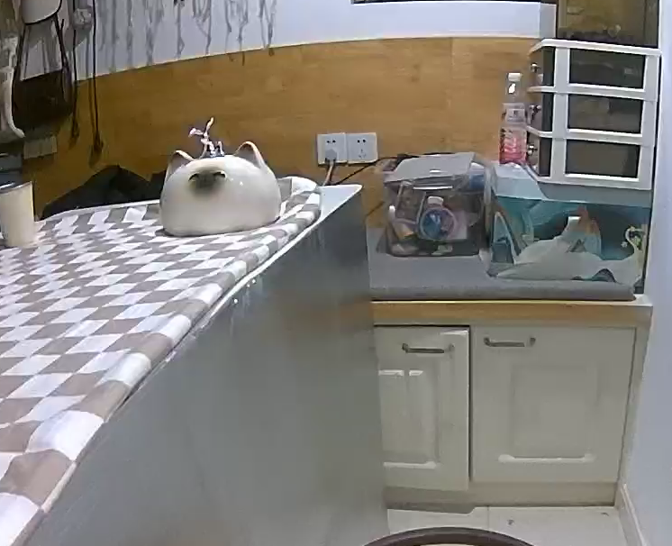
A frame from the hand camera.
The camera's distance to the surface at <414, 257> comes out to 5.0 feet.
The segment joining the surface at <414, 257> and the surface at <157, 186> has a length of 2.4 feet.
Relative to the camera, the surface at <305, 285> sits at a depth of 2.8 feet.
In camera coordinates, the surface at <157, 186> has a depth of 5.7 feet.
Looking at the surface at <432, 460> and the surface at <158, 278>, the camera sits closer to the surface at <158, 278>.
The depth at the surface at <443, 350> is 4.4 feet.
